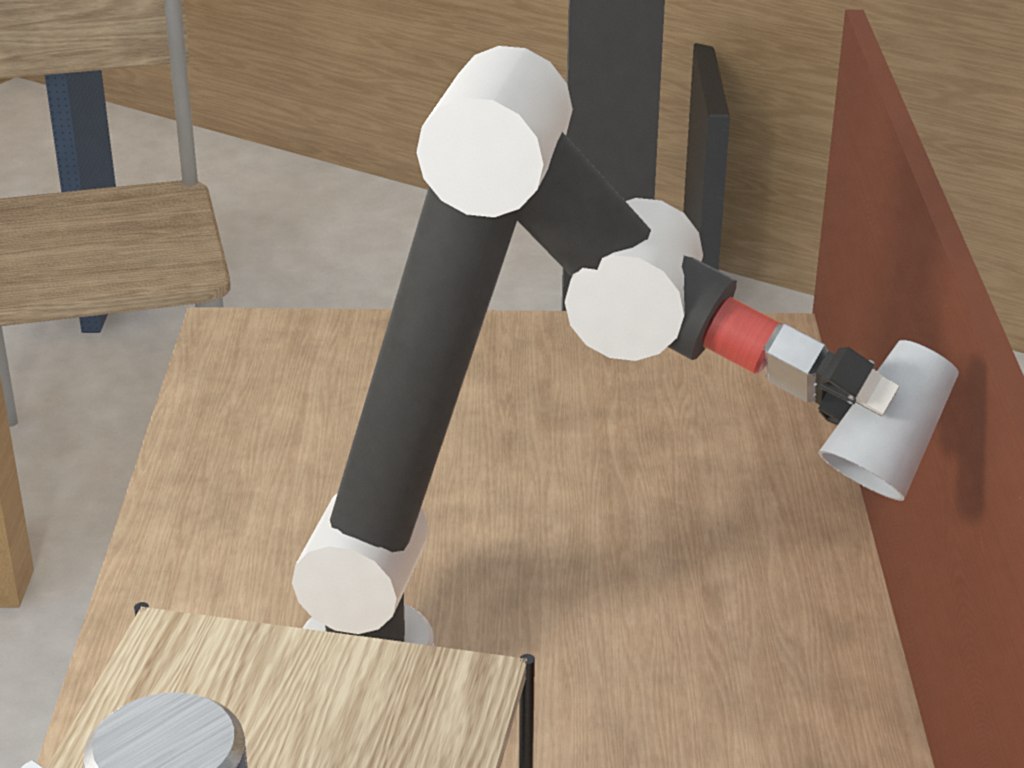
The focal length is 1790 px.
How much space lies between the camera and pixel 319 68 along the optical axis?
4.261 m

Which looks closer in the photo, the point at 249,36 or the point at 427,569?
the point at 427,569

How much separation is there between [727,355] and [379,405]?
274mm

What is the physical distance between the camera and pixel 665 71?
3.768 m

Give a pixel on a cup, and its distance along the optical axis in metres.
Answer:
[899,425], 1.298 metres

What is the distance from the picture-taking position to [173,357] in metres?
2.036

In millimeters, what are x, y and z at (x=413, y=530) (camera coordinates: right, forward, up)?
(-84, 1522, -124)

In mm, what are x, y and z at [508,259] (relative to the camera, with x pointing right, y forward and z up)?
(-8, 3964, 276)

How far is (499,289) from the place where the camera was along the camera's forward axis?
384.9cm

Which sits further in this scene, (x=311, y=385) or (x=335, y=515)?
(x=311, y=385)

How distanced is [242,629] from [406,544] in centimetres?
51.2

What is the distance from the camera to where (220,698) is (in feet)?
3.090

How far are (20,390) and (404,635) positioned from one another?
83.59 inches

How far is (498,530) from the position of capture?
176.2cm

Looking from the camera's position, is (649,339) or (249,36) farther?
(249,36)

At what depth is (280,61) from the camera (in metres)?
4.315

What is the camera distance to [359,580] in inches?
58.06

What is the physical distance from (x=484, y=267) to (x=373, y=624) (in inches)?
13.79
